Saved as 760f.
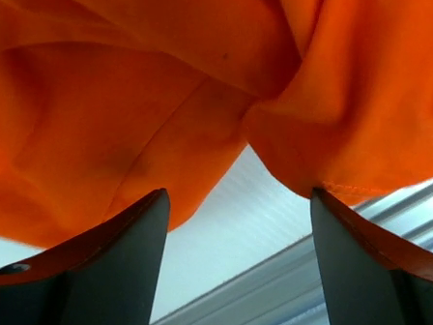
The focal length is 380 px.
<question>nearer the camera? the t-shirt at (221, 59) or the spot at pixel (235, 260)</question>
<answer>The t-shirt at (221, 59) is closer to the camera.</answer>
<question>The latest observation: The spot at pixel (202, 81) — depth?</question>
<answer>It's 154 mm away.</answer>
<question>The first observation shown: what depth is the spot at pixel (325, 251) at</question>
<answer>I'd say 122 mm.</answer>
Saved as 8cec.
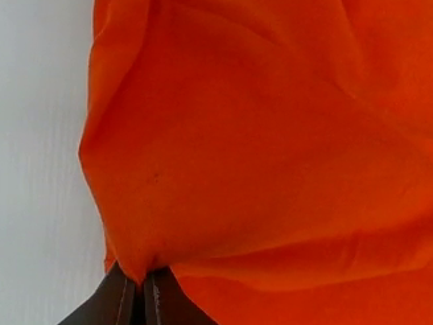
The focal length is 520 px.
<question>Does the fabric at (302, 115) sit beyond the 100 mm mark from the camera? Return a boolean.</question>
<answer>True</answer>
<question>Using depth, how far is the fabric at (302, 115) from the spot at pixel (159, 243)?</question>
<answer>Close to 89 mm.</answer>
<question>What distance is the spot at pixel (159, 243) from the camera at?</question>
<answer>That's 237 mm.</answer>
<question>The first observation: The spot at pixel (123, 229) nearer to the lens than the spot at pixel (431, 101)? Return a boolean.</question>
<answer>True</answer>
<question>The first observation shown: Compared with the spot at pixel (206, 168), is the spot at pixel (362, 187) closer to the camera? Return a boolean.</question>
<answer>True</answer>
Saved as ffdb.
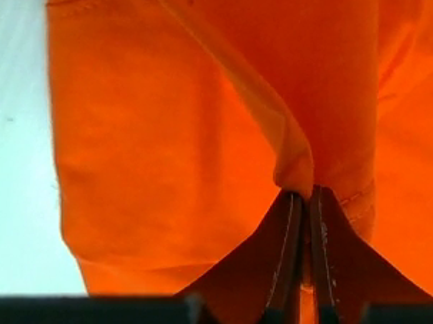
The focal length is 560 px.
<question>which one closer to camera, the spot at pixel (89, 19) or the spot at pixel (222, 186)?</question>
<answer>That would be the spot at pixel (89, 19).</answer>
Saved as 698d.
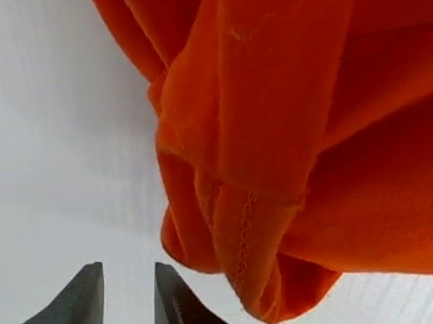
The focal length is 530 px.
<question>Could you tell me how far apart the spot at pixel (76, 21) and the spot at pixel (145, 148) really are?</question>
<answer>That's roughly 40 mm.</answer>
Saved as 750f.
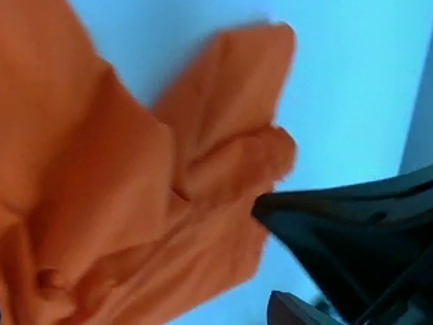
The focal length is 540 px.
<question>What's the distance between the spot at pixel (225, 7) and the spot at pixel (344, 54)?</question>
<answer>Best guess: 168 mm.</answer>
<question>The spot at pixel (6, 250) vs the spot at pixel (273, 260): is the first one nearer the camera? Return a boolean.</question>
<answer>True</answer>
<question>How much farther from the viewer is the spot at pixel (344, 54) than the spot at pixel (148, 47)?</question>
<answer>178 mm more distance.</answer>
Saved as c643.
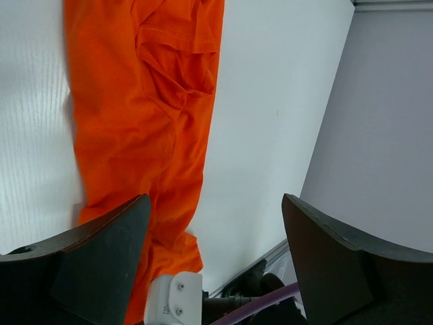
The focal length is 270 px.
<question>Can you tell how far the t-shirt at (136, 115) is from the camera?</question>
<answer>Close to 285 mm.</answer>
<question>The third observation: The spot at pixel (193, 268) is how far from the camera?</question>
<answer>About 270 mm.</answer>
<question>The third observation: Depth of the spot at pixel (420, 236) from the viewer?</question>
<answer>Depth: 279 mm.</answer>
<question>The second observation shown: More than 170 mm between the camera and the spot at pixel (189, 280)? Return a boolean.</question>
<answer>True</answer>
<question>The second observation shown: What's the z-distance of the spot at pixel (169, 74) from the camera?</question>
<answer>Estimated at 245 mm.</answer>
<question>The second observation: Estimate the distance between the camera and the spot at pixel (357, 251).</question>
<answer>About 243 mm.</answer>
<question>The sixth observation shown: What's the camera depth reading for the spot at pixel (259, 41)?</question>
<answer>Close to 428 mm.</answer>
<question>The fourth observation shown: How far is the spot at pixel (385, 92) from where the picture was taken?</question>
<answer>106 mm.</answer>
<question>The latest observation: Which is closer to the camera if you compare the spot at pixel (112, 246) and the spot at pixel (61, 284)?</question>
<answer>The spot at pixel (61, 284), by the look of it.</answer>
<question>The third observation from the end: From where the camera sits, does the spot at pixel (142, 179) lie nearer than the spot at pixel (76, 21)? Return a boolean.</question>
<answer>False</answer>
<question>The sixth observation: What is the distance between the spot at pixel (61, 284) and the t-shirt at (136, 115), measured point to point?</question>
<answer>About 238 mm apart.</answer>
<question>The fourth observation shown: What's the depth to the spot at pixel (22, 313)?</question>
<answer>I'd say 234 mm.</answer>
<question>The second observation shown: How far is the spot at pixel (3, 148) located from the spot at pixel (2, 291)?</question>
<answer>Roughly 82 mm in a straight line.</answer>
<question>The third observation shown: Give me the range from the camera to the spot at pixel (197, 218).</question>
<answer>It's 253 mm away.</answer>
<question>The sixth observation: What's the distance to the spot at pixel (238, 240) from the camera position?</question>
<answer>618 mm or so.</answer>
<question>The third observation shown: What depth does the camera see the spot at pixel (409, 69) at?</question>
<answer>216 mm or so.</answer>
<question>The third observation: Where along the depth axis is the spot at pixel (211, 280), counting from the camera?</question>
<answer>That's 87 mm.</answer>
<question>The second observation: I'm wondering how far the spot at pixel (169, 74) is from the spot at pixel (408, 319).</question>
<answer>~160 mm</answer>
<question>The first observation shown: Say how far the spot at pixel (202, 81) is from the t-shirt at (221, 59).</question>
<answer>Around 27 mm.</answer>
